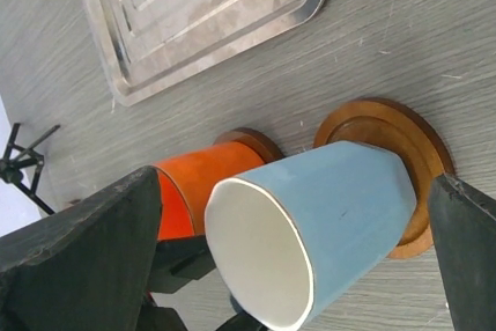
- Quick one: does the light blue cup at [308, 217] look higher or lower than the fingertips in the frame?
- lower
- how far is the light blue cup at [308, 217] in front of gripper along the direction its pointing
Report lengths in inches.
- about 1.3 inches
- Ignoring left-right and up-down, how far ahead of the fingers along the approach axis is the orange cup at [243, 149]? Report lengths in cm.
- about 16.0 centimetres
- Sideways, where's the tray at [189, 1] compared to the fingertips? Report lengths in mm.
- left: 98 millimetres
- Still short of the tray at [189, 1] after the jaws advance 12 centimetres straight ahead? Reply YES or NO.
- YES
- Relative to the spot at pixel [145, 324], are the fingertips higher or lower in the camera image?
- higher
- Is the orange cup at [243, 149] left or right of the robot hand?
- left
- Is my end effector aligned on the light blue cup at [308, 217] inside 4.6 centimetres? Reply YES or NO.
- NO
